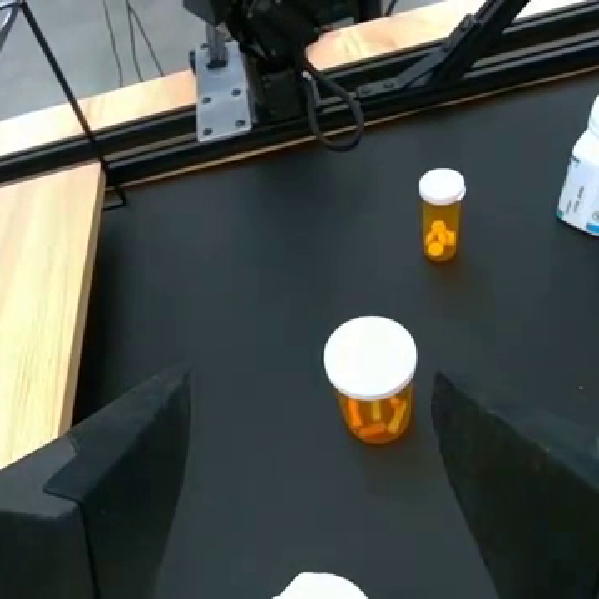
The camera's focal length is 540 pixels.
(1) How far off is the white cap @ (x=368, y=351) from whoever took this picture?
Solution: 26.6 cm
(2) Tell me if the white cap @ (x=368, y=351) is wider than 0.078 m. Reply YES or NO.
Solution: NO
